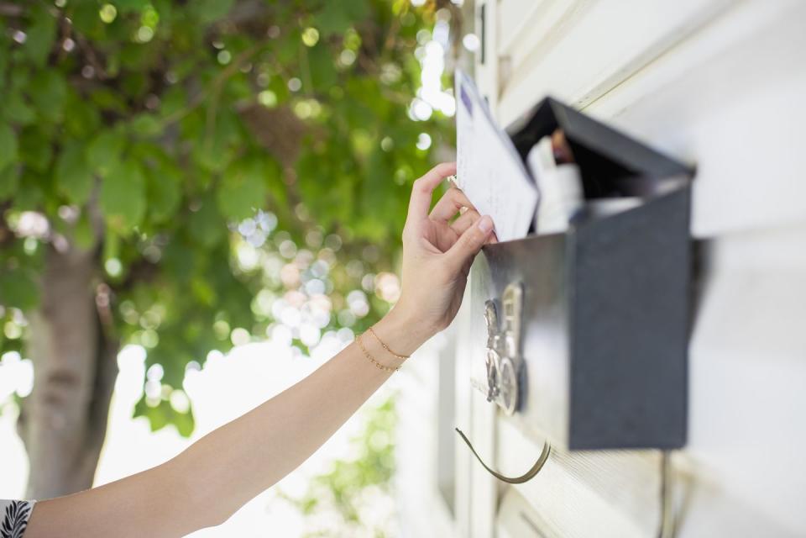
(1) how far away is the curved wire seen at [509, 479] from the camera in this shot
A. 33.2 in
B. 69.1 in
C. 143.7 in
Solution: A
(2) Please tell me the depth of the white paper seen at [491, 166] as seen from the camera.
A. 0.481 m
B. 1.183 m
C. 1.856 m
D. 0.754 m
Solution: D
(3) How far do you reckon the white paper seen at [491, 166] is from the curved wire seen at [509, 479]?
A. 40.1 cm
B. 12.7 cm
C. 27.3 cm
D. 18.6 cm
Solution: C
